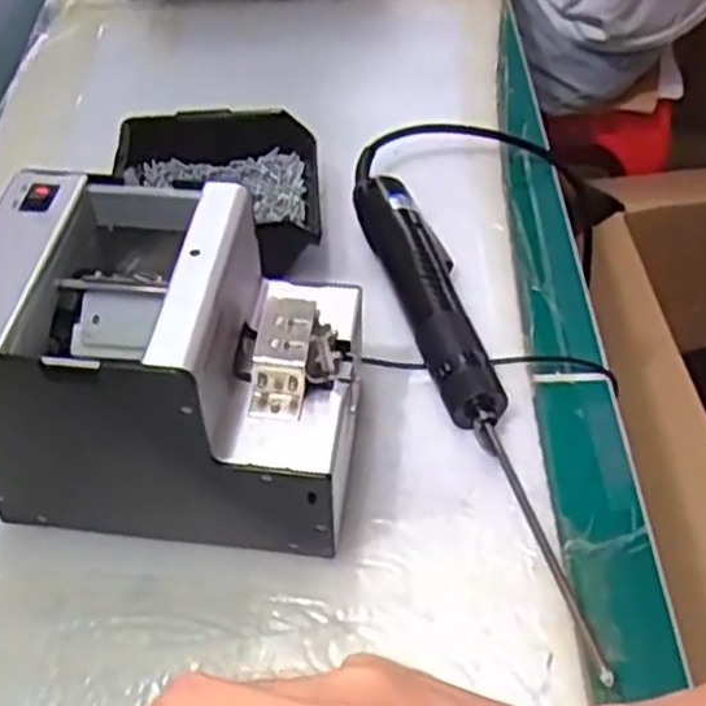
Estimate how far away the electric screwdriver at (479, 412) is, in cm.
51.4
